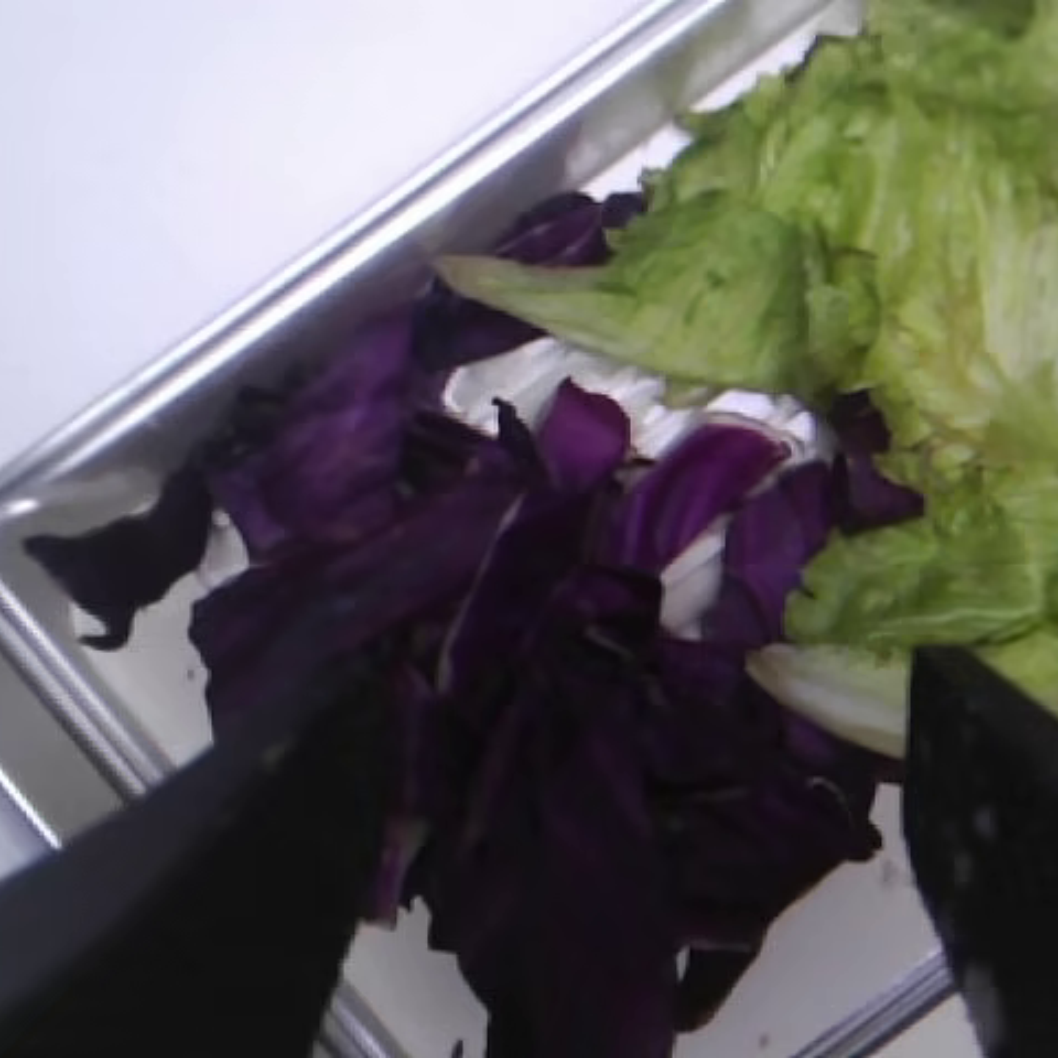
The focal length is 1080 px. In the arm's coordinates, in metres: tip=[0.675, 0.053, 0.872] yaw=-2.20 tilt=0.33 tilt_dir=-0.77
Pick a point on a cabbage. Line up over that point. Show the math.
Cabbage: pixel (574, 730)
Spot straight below the gripper: (626, 638)
Error right in the picture ≈ -0.009 m
Error up in the picture ≈ -0.014 m
Picture right, in the arm's axes = (cos(yaw), sin(yaw)) = (cos(-2.20), sin(-2.20)) = (-0.589, -0.808)
Picture up, in the arm's axes = (-sin(yaw), cos(yaw)) = (0.808, -0.589)
Move = error right · picture right + error up · picture up = -0.009 · (-0.589, -0.808) + (-0.014) · (0.808, -0.589) = (-0.006, 0.016) m
Target = tip + move = (0.675, 0.053) + (-0.006, 0.016) = (0.669, 0.069) m
Length of the move = √((-0.006)² + 0.016²) = 0.017 m
Already lined up (within 0.02 m)? 0.017 < 0.02, so yes
